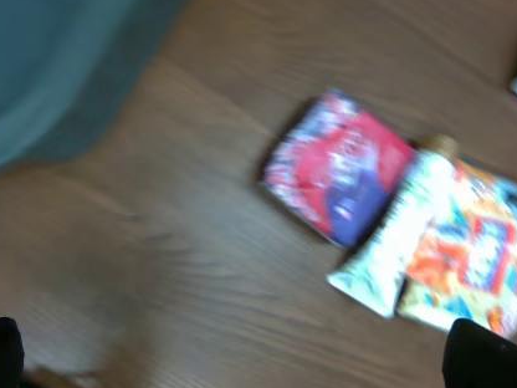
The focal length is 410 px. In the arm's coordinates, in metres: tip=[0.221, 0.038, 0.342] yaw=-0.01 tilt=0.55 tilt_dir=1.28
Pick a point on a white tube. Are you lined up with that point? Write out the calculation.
White tube: pixel (369, 277)
Spot straight below the gripper: (172, 251)
Error right in the picture ≈ 0.208 m
Error up in the picture ≈ -0.027 m
Picture right, in the arm's axes = (cos(yaw), sin(yaw)) = (cos(-0.01), sin(-0.01)) = (1.000, -0.010)
Picture up, in the arm's axes = (-sin(yaw), cos(yaw)) = (0.010, 1.000)
Move = error right · picture right + error up · picture up = 0.208 · (1.000, -0.010) + (-0.027) · (0.010, 1.000) = (0.208, -0.029) m
Target = tip + move = (0.221, 0.038) + (0.208, -0.029) = (0.429, 0.009) m
Length of the move = √(0.208² + (-0.029)²) = 0.210 m
Lined up (within 0.02 m)? 0.210 ≥ 0.02, so no
